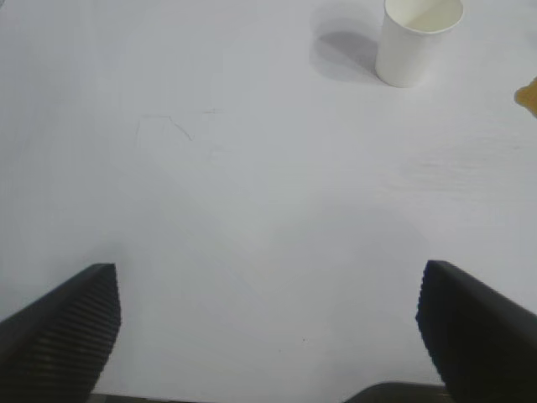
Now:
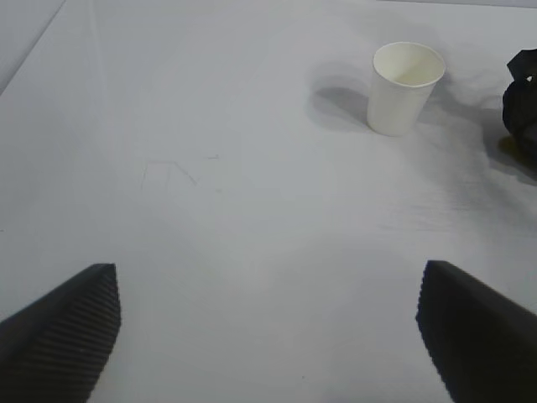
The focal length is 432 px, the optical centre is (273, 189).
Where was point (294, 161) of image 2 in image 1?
[297, 116]
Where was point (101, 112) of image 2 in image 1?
[90, 62]
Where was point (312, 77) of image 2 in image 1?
[317, 20]
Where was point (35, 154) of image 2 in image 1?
[22, 111]
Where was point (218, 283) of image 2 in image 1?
[218, 247]
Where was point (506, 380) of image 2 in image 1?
on the gripper
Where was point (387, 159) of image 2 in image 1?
[396, 112]
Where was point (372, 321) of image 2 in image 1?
[376, 286]
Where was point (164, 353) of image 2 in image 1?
[164, 320]
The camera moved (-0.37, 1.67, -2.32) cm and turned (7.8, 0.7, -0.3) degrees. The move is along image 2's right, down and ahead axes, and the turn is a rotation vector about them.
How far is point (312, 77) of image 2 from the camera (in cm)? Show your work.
Same point in image 1: (317, 20)
Lens distortion: small
Without the rotation = (317, 20) rotated by (-7.8, -0.7, 0.3) degrees = (311, 85)
Disparity in y = 85 - 77 = 8 px, too small to triangulate
Depth by eye: about 56.5 cm
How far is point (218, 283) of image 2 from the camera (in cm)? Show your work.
Same point in image 1: (218, 247)
Lens distortion: small
Without the rotation = (218, 247) rotated by (-7.8, -0.7, 0.3) degrees = (211, 308)
Disparity in y = 308 - 283 = 25 px
Pixels from centre = 308 - 189 = 119 px
Depth = (focal length * move down - pixels from centre * move ahead) / disparity = (432 * 1.67 - 119 * (-2.32)) / 25 = (721.44 - (-276.08)) / 25 = 997.52 / 25 = 39.9 cm
